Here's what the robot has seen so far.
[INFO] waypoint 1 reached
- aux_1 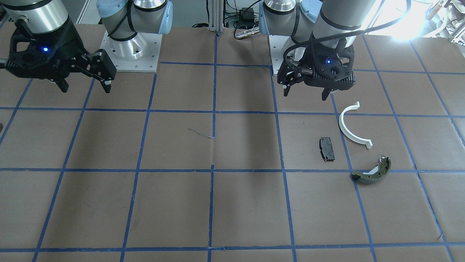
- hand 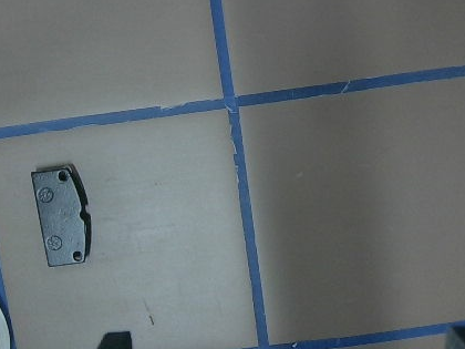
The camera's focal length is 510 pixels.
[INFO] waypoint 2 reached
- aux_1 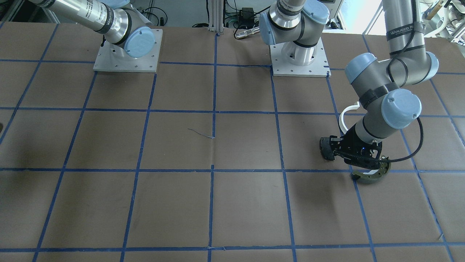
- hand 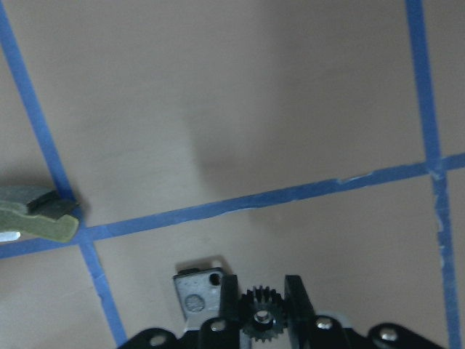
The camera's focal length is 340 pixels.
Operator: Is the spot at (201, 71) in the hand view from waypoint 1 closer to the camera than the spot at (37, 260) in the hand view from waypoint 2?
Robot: No.
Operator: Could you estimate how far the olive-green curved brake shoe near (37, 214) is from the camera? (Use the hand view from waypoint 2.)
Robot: 7.7 in.
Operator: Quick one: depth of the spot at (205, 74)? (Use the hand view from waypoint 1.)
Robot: 17.9 in.
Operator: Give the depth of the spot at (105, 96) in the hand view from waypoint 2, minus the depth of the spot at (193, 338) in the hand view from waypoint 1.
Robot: -11.4 in.
